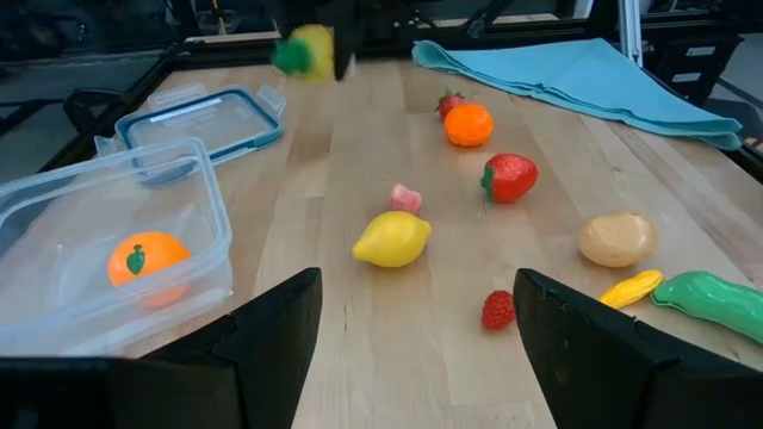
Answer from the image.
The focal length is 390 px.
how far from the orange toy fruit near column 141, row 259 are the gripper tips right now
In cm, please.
About 23 centimetres.
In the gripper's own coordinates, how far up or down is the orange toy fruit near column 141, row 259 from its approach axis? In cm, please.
Down 6 centimetres.
